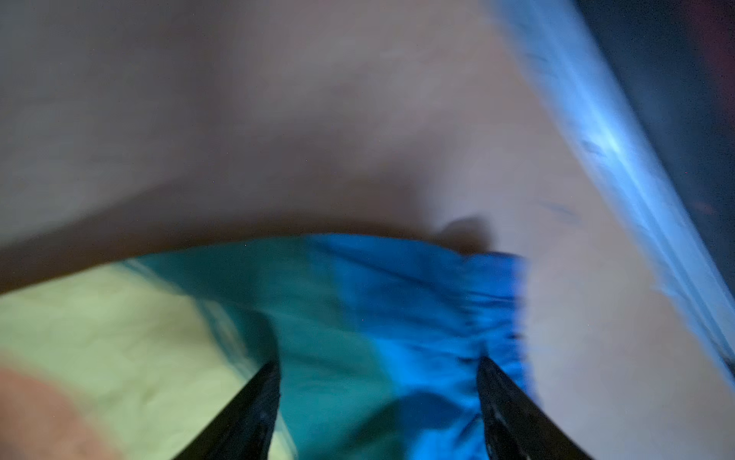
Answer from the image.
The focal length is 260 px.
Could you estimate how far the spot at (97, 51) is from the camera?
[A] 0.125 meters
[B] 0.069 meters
[B] 0.069 meters
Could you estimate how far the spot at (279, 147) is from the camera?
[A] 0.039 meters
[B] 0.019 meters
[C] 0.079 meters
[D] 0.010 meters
[C] 0.079 meters
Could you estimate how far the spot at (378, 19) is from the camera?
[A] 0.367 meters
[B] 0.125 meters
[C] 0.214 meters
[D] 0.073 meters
[D] 0.073 meters
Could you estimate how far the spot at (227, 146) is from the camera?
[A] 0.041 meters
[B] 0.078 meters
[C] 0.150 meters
[B] 0.078 meters
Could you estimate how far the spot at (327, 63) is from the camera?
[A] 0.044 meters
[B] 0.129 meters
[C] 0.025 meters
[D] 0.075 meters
[D] 0.075 meters
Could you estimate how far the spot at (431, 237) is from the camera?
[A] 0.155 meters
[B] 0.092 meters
[B] 0.092 meters
